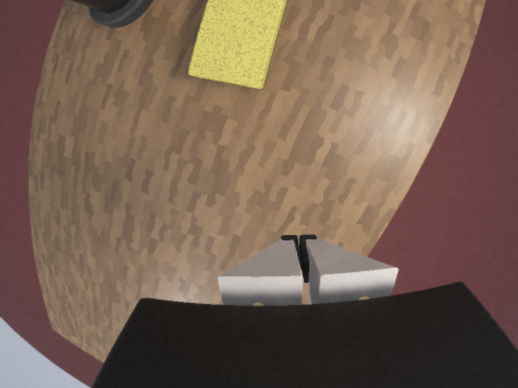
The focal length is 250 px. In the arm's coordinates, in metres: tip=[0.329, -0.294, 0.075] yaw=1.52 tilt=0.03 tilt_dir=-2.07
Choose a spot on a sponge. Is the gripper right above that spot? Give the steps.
Sponge: at (239, 30)
Spot straight below the gripper: (290, 175)
Gap right in the picture ≈ -0.042 m
Gap up in the picture ≈ 0.137 m
Picture right, in the arm's axes = (cos(yaw), sin(yaw)) = (cos(1.52), sin(1.52)) = (0.051, 0.999)
Picture up, in the arm's axes = (-sin(yaw), cos(yaw)) = (-0.999, 0.051)
Move = gap right × picture right + gap up × picture up = -0.042 × (0.051, 0.999) + 0.137 × (-0.999, 0.051) = (-0.139, -0.035) m
Target = tip + move = (0.329, -0.294) + (-0.139, -0.035) = (0.190, -0.329) m
Length of the move = √((-0.139)² + (-0.035)²) = 0.143 m
Lined up (within 0.02 m)? 0.143 ≥ 0.02, so no
